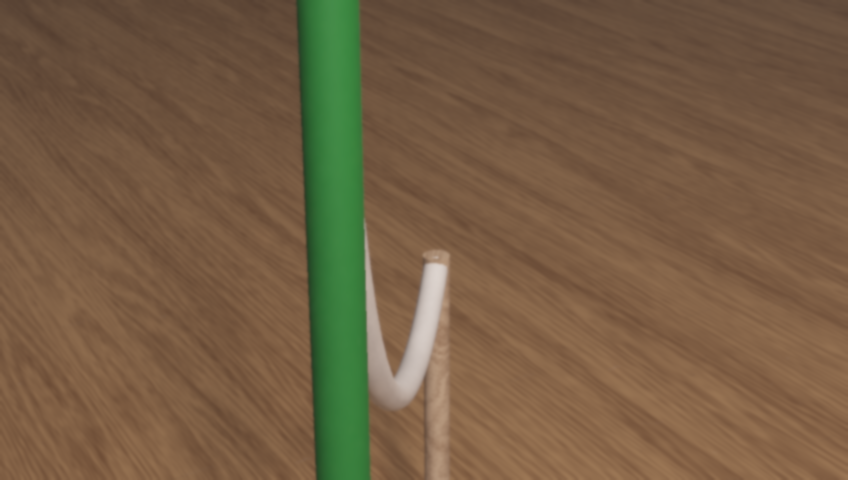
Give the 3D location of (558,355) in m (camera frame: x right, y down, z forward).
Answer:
(0.094, 0.081, 1.023)

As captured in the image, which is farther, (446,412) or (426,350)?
(446,412)

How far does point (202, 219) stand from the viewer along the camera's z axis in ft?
4.139

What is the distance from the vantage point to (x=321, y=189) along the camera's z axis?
448mm

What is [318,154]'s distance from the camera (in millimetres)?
443

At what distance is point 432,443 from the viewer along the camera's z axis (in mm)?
752

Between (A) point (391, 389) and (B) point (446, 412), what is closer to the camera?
(A) point (391, 389)

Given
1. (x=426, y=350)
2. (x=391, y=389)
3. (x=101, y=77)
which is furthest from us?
(x=101, y=77)

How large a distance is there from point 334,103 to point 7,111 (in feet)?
3.896

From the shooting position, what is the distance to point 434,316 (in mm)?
688

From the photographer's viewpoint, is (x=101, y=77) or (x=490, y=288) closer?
(x=490, y=288)

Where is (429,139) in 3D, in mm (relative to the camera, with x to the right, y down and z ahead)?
(5, -100, 1453)

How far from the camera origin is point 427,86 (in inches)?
63.73

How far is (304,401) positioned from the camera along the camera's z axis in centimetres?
96.5

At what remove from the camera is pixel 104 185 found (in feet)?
4.395

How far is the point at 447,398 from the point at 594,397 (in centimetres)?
24.6

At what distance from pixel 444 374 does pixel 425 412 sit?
0.083ft

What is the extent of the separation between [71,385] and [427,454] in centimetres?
33.4

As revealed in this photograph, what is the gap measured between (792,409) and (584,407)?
13.5cm

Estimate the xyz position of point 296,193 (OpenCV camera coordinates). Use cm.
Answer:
(-11.5, -4.2, 131.8)

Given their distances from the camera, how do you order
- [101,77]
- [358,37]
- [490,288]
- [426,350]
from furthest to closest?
[101,77], [490,288], [426,350], [358,37]

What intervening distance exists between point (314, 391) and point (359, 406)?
0.051 feet

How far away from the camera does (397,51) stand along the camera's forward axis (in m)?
1.752
